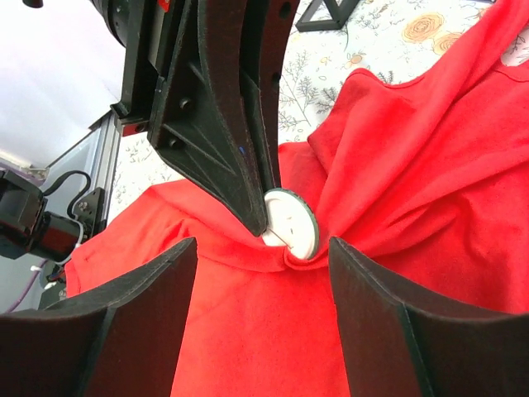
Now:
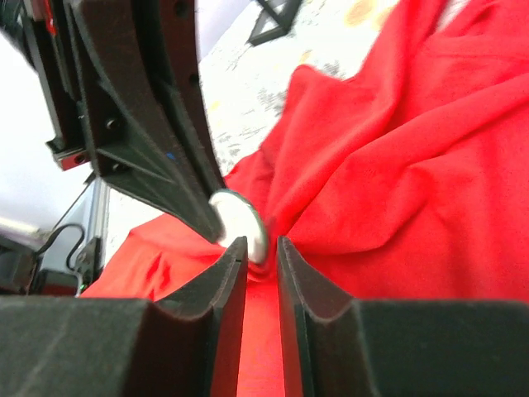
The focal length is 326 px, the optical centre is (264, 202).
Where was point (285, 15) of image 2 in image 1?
[344, 8]
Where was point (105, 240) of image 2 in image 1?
[110, 193]
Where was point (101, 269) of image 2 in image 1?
[102, 221]
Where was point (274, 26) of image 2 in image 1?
[327, 17]
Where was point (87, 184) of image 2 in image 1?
[91, 130]
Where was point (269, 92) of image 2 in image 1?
[312, 85]
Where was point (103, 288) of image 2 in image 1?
[107, 243]
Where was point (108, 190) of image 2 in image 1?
[117, 143]
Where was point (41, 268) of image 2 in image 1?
[45, 210]
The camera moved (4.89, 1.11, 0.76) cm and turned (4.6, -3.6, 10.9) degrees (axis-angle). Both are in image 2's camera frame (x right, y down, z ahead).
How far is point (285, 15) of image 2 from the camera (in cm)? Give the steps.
In image 1: (344, 8)
Lens distortion: small
Corrected for the turn = (344, 8) rotated by (-4.6, 3.6, -10.9) degrees = (327, 27)
Shift in x = 327 − 285 = 42 px
Pixels from centre = 327 − 264 = 63 px
Depth = (focal length × move right − pixels from centre × move ahead) ÷ shift = (326 × 4.89 − 63 × 0.76) ÷ 42 = (1594.14 − 47.88) ÷ 42 = 1546.26 ÷ 42 = 36.8 cm
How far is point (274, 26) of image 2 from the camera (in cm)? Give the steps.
In image 1: (327, 17)
Lens distortion: small
Corrected for the turn = (327, 17) rotated by (-4.6, 3.6, -10.9) degrees = (312, 38)
Shift in x = 312 − 274 = 38 px
Pixels from centre = 312 − 264 = 48 px
Depth = (focal length × move right − pixels from centre × move ahead) ÷ shift = (326 × 4.89 − 48 × 0.76) ÷ 38 = (1594.14 − 36.48) ÷ 38 = 1557.66 ÷ 38 = 41.0 cm
